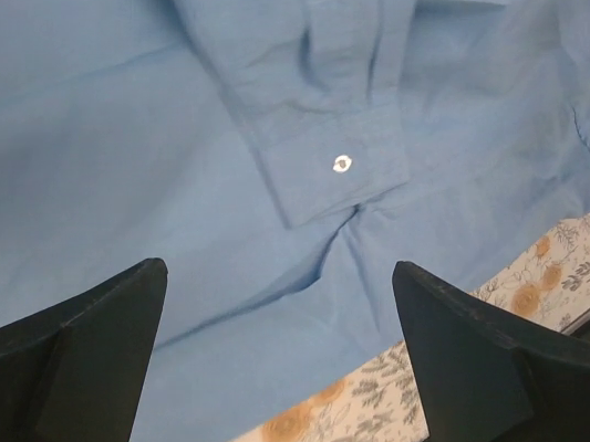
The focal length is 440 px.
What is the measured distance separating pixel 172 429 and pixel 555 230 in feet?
1.25

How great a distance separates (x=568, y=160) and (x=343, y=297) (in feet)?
0.80

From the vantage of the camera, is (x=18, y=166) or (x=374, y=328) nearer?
(x=18, y=166)

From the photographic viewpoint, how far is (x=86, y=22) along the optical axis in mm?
216

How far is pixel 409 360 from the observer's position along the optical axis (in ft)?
1.21

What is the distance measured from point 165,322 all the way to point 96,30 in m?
0.17

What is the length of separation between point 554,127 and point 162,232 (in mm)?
339

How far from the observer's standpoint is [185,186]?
25.4 centimetres

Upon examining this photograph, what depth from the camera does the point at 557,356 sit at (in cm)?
7.0

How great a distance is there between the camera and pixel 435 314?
110 millimetres

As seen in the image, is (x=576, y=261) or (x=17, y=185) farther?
(x=576, y=261)

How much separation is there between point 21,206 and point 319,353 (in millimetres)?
211

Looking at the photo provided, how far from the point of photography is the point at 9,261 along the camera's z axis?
0.728 feet

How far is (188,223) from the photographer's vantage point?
25.6 cm

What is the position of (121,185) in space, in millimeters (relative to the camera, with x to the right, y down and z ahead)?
(-97, -20, 239)

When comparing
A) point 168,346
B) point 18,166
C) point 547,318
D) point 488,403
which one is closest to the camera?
point 488,403

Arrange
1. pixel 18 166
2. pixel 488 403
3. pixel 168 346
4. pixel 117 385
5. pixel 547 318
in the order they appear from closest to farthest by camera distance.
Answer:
pixel 488 403, pixel 117 385, pixel 18 166, pixel 168 346, pixel 547 318

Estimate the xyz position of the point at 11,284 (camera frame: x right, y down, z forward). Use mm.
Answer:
(-150, 34, 224)

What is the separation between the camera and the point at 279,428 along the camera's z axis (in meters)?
0.32

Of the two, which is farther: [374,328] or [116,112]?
[374,328]

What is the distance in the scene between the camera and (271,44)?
0.744ft

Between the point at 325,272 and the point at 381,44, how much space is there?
148 mm

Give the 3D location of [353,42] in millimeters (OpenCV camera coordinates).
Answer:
(33, -101, 245)
